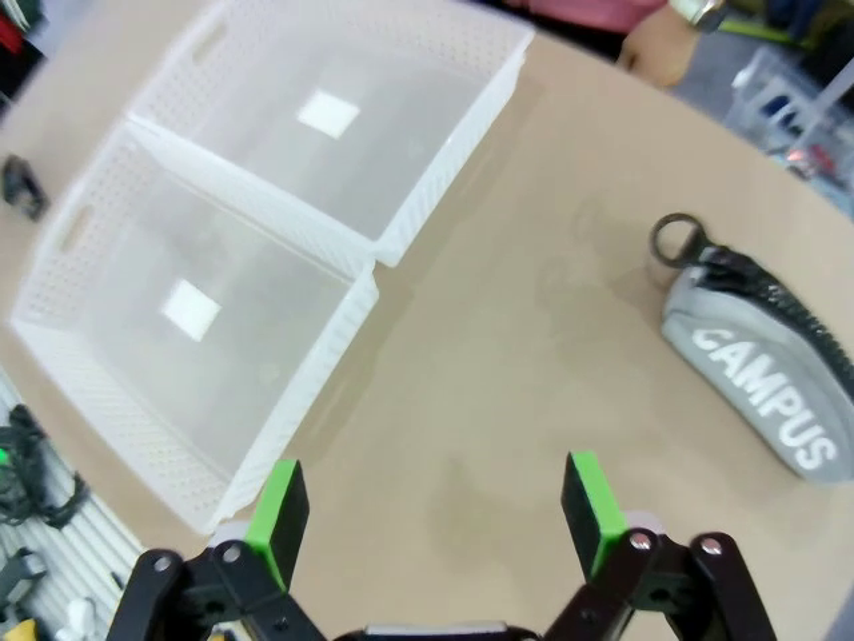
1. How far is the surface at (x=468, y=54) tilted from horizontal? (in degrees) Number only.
79
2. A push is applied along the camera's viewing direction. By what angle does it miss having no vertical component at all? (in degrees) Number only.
77
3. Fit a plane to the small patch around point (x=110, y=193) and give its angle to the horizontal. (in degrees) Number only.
83
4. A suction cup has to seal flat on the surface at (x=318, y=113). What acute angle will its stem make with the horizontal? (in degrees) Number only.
89
